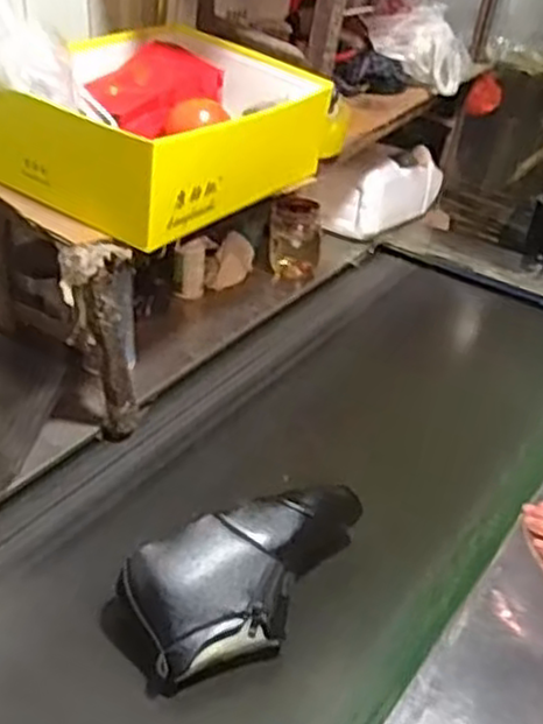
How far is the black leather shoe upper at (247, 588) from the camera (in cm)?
90.0
